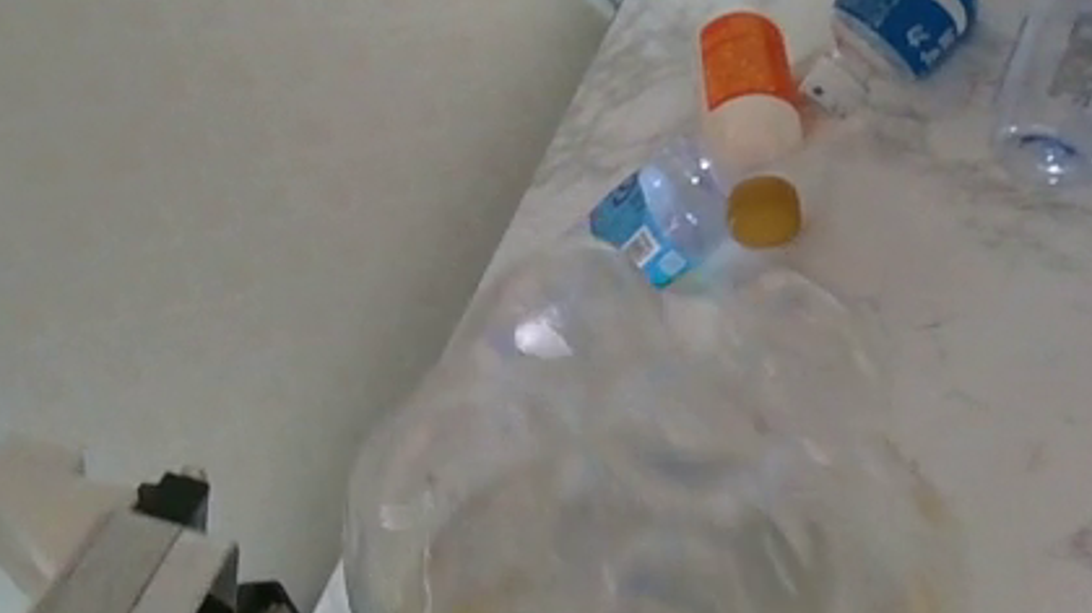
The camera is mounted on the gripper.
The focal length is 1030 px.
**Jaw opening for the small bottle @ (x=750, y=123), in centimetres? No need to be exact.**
5 centimetres

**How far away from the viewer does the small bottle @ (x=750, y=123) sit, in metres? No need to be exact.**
0.57 metres

